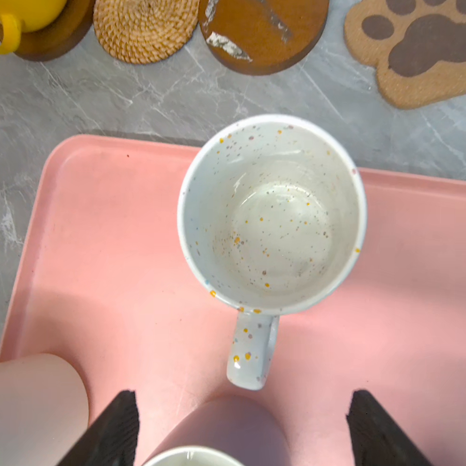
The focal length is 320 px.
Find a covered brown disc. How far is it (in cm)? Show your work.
Location: (264, 2)
Opposite edges: (198, 13), (326, 13)
Span in pixels = 326 - 198 = 128 px
True span ≈ 10.7 cm
Depth = focal length * true span / span in pixels = 320 * 10.7 / 128 = 26.8 cm
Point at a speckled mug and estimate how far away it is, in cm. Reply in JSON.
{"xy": [273, 196], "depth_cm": 23.9}
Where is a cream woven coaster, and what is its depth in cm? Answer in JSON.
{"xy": [148, 0], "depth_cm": 29.1}
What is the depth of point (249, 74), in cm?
26.8
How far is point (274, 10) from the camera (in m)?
0.260
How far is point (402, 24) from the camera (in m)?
0.246
